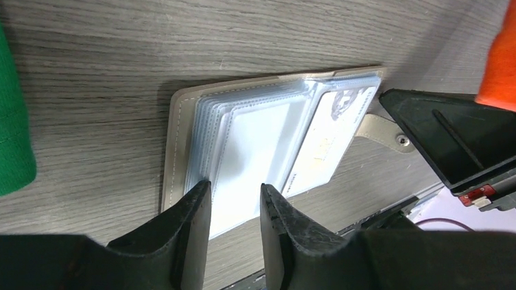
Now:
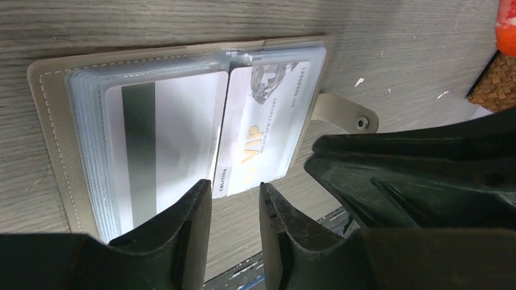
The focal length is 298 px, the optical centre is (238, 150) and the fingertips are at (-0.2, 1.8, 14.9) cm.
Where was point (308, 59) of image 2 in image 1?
[371, 86]
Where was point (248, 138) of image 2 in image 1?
[318, 149]
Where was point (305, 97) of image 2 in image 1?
[361, 116]
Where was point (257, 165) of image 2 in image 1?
[318, 171]
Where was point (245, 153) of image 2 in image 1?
[313, 161]
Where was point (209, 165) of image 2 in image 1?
[281, 171]
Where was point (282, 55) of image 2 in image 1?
[348, 84]
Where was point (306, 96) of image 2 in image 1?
[362, 115]
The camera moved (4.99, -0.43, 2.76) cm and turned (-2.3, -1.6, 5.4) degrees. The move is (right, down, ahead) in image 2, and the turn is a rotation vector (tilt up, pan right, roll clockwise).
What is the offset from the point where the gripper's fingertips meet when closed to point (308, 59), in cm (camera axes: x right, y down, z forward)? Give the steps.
Match in image 1: (371, 86)
Lens distortion: small
Corrected for the turn = (371, 86) rotated by (2.3, 1.6, -5.4) degrees = (375, 60)
Parallax in x = 375 - 308 = 67 px
Pixels from centre = 375 - 238 = 137 px
Depth = (focal length × move right - pixels from centre × move ahead) / parallax = (298 × 4.99 - 137 × 2.76) / 67 = (1487.02 - 378.12) / 67 = 1108.9 / 67 = 16.6 cm
Right of the camera = (x - centre x) × depth / focal length = (308 - 238) × 16.6 / 298 = 3.9 cm
Down from the camera = (y - centre y) × depth / focal length = (59 - 150) × 16.6 / 298 = -5.1 cm
Offset = (right, down, depth) - fingertips = (3.9, -5.1, 16.6) - (-0.2, 1.8, 14.9) = (4.1, -6.9, 1.7) cm
Between the fingers? no
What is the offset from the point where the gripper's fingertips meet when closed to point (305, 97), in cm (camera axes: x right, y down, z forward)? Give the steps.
Match in image 1: (361, 116)
Lens distortion: small
Corrected for the turn = (361, 116) rotated by (2.3, 1.6, -5.4) degrees = (367, 91)
Parallax in x = 367 - 305 = 62 px
Pixels from centre = 367 - 238 = 129 px
Depth = (focal length × move right - pixels from centre × move ahead) / parallax = (298 × 4.99 - 129 × 2.76) / 62 = (1487.02 - 356.04) / 62 = 1130.98 / 62 = 18.2 cm
Right of the camera = (x - centre x) × depth / focal length = (305 - 238) × 18.2 / 298 = 4.1 cm
Down from the camera = (y - centre y) × depth / focal length = (97 - 150) × 18.2 / 298 = -3.2 cm
Offset = (right, down, depth) - fingertips = (4.1, -3.2, 18.2) - (-0.2, 1.8, 14.9) = (4.3, -5.0, 3.3) cm
Between the fingers? no
